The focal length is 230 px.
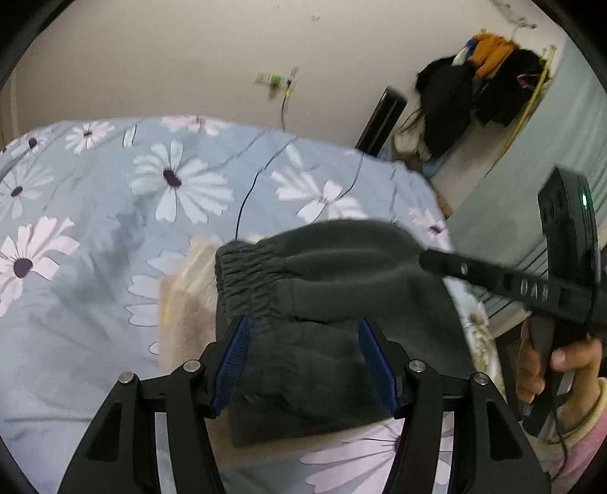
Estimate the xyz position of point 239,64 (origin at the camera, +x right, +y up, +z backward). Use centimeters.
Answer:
(-37.4, 116.8, -98.5)

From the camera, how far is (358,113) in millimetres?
1315

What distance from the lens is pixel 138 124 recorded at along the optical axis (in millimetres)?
370

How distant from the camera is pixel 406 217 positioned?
43.8 cm

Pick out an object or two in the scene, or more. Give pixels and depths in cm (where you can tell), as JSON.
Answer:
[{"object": "bed", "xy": [95, 236]}, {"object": "elastic waistband", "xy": [250, 274], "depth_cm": 15.0}, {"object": "cream fleece garment", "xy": [186, 300], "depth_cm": 17.8}]

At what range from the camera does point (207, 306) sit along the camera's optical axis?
0.613ft

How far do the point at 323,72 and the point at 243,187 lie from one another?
4.207ft

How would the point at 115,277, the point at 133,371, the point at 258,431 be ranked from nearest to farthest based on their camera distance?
1. the point at 258,431
2. the point at 133,371
3. the point at 115,277

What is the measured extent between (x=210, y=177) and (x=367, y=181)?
318 millimetres

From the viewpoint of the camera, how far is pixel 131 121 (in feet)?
1.222

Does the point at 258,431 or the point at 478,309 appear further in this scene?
the point at 478,309

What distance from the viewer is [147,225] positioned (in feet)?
0.836

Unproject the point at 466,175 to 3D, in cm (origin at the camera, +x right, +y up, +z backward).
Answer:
(111.1, 57.9, -122.2)

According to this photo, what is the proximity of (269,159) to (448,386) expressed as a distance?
0.439 meters

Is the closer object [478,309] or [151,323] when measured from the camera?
[151,323]

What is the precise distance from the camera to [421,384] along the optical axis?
0.062 metres

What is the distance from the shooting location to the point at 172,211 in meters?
0.282

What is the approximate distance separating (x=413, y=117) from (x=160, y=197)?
1600 millimetres
